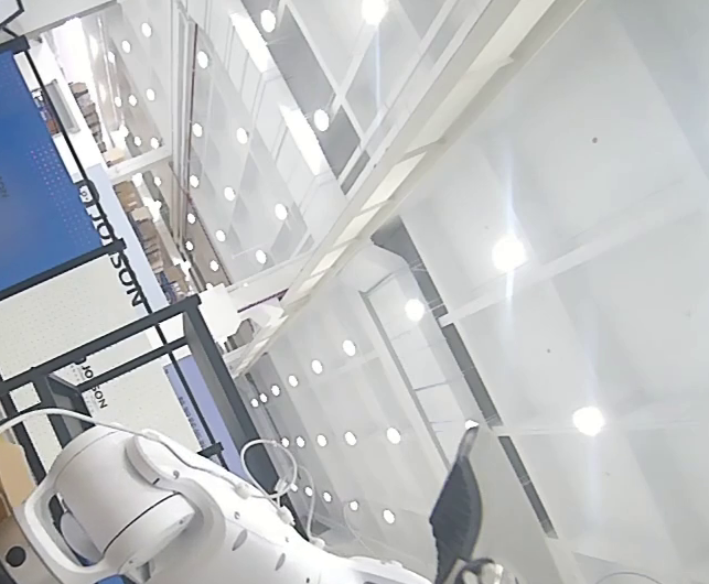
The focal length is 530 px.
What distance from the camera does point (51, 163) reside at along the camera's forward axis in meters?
3.183

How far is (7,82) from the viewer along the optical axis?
322.3cm

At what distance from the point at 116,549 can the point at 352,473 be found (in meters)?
6.905

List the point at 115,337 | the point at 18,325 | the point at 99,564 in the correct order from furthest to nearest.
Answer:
the point at 18,325, the point at 115,337, the point at 99,564

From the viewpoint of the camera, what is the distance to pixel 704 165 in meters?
4.396

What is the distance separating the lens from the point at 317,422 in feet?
22.484

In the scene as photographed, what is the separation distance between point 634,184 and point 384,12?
2.509 meters

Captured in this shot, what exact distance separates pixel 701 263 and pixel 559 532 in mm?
2966

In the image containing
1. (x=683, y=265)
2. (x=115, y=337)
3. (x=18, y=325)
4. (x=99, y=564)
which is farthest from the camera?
(x=683, y=265)

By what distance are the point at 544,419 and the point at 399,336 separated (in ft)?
5.710

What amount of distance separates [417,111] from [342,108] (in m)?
1.033

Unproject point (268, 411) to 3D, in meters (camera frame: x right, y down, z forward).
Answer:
(-1.064, 1.520, 6.773)

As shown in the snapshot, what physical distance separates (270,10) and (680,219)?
3858 mm

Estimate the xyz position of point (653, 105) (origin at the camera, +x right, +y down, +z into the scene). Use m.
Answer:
(2.023, -1.254, 4.507)

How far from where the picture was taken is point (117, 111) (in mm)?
5657

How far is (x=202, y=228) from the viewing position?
631.7 centimetres

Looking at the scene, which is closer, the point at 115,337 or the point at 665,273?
the point at 115,337

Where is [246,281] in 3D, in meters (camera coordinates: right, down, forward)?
(-1.252, -0.149, 6.354)

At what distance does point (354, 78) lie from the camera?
18.167 feet

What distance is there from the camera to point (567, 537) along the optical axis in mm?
5719

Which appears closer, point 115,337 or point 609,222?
point 115,337

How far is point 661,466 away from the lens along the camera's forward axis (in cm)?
496.8

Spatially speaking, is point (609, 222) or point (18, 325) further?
point (609, 222)
